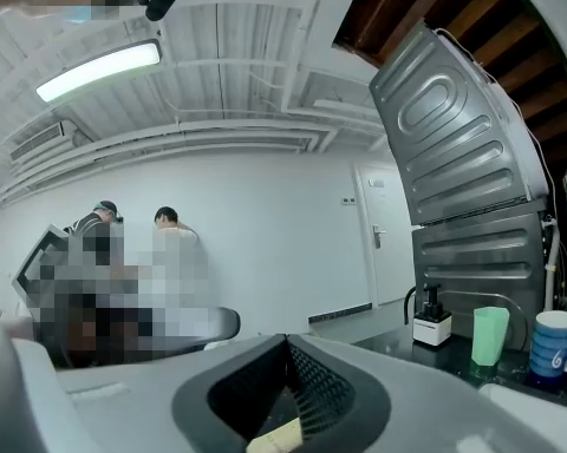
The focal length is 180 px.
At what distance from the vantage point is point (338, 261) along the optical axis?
2078 mm

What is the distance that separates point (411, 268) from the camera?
222.2 centimetres

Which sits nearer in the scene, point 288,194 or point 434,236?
point 434,236

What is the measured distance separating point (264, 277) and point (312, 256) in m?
0.612

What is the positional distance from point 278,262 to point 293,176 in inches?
42.73

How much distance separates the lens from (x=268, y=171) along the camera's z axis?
7.183 ft

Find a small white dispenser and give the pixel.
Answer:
(431, 327)

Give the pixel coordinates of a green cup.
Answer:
(489, 336)

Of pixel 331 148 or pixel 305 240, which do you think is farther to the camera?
pixel 331 148

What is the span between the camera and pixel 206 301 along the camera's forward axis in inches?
68.45

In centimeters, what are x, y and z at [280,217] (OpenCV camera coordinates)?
(-3.5, -10.5, 208.6)

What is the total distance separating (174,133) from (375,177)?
8.724 ft

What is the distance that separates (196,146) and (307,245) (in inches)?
68.60

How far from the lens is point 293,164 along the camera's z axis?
2.267m

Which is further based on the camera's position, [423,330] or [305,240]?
[305,240]

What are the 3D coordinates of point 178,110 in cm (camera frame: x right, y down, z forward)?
(-113.4, -129.0, 165.3)

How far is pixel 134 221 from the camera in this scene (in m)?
1.800

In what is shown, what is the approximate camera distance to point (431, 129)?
20.48 inches

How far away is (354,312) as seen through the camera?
1.966 meters
